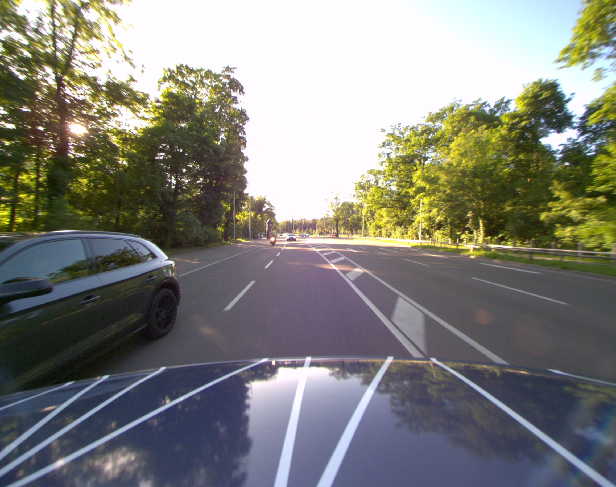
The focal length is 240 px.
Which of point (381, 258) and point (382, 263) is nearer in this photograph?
point (382, 263)

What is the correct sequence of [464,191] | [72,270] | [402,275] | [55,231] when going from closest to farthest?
[72,270]
[402,275]
[55,231]
[464,191]

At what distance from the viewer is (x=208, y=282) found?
8676mm

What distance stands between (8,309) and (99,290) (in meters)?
0.87

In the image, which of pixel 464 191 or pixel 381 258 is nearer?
pixel 381 258

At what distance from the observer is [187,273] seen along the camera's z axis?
35.1 feet

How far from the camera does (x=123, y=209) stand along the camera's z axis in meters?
20.0

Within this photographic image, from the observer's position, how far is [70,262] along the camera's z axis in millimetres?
2676

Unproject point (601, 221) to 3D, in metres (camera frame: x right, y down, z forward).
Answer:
(16.30, -1.22, 13.33)

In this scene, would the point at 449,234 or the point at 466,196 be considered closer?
the point at 466,196

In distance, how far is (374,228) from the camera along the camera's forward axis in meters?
60.1

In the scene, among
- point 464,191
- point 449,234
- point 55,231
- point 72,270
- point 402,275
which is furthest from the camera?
point 449,234

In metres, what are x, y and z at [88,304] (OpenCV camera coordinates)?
(-2.31, 0.63, 2.58)

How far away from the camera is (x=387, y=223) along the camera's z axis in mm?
50446

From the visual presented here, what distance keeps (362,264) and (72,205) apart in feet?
55.0

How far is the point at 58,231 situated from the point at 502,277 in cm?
1782

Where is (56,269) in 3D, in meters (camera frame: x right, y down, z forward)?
(-2.82, 0.29, 2.75)

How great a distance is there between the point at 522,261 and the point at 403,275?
7.22 m

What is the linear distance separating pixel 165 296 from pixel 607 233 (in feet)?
61.3

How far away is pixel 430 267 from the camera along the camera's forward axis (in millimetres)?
10655

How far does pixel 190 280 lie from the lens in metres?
9.04

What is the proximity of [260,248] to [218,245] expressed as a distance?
656cm

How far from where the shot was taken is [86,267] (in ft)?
9.16
